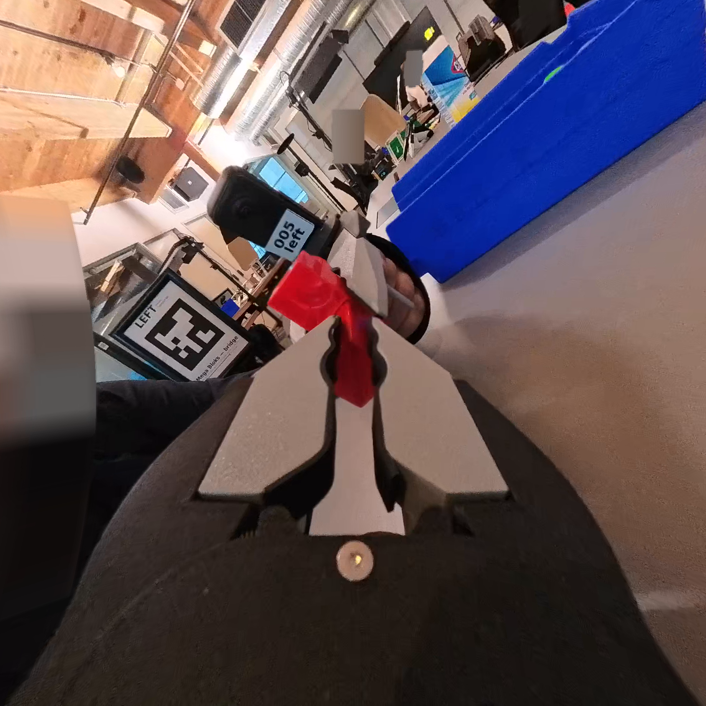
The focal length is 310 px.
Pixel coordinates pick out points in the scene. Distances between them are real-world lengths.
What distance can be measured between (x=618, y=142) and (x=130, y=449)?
0.626m

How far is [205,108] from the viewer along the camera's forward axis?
390.3 cm

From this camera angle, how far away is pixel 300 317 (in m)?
0.164

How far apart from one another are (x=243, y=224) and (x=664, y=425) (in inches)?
11.10

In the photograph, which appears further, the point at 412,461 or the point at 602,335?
the point at 602,335

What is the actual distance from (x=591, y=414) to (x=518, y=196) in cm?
24.4

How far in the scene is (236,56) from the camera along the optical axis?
3592 millimetres

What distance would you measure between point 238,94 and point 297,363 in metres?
6.406

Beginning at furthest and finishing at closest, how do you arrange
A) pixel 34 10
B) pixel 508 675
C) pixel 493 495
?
pixel 34 10, pixel 493 495, pixel 508 675

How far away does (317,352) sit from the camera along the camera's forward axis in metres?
0.106

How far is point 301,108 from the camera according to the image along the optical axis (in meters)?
1.507

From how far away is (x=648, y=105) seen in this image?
25.7 cm

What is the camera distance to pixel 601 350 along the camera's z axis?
184 millimetres

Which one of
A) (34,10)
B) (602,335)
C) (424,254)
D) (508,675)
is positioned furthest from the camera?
(34,10)

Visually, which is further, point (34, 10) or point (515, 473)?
point (34, 10)

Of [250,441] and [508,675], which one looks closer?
[508,675]

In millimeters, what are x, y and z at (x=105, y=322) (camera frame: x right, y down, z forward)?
(-3432, -433, 4291)

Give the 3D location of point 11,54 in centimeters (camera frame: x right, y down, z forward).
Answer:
(-282.6, -247.7, 252.6)

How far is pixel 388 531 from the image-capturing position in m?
0.211

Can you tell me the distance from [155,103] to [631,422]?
5.886 metres

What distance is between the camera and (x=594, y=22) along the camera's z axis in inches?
13.11

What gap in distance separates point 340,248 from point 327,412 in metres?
0.146

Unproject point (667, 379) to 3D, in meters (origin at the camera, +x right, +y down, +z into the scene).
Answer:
(0.153, 0.012, 0.150)
